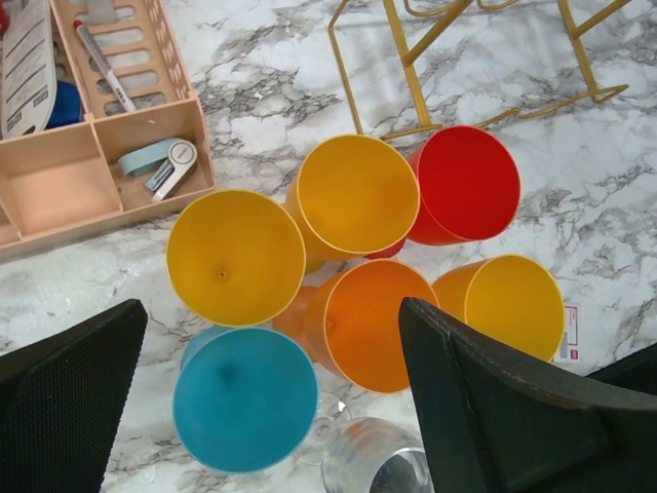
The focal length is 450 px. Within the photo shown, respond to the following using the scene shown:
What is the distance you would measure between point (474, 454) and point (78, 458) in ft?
0.289

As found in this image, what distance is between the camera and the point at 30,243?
1.126 feet

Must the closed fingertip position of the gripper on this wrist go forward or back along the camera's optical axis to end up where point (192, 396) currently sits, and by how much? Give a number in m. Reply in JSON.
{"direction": "forward", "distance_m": 0.107}

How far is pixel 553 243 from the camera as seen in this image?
0.548 m

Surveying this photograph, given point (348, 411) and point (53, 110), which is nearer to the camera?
point (53, 110)

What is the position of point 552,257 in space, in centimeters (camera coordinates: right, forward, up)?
(26.3, 54.4, -1.3)

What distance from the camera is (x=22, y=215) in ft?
1.137

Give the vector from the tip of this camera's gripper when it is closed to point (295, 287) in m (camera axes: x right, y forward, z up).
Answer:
(-0.001, 0.123, -0.004)

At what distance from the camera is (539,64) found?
23.16 inches

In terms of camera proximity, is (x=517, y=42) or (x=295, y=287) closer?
(x=295, y=287)

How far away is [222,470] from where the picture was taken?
0.782 feet

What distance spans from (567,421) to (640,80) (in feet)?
2.429

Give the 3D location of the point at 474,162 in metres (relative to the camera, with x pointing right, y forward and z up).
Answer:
(0.111, 0.350, 0.064)

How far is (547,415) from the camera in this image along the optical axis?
2.69 inches

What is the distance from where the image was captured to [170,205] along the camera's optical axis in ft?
1.276

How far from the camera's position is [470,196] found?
1.182ft

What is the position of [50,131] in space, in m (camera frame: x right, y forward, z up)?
(-0.204, 0.309, 0.084)

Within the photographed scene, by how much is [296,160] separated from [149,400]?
270 millimetres

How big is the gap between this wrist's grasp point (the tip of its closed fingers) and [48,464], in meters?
0.077

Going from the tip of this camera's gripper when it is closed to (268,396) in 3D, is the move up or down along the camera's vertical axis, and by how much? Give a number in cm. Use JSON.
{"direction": "down", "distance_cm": 7.7}

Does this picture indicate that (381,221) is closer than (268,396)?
No

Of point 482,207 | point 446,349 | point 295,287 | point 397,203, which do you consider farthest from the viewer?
point 482,207

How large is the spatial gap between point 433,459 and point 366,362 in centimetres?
19.7

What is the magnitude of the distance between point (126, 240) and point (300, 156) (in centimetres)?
19.1

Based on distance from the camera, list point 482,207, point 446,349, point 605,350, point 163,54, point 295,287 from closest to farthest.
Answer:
point 446,349 < point 295,287 < point 482,207 < point 163,54 < point 605,350

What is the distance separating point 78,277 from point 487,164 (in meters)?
0.354

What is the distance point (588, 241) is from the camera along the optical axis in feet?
1.855
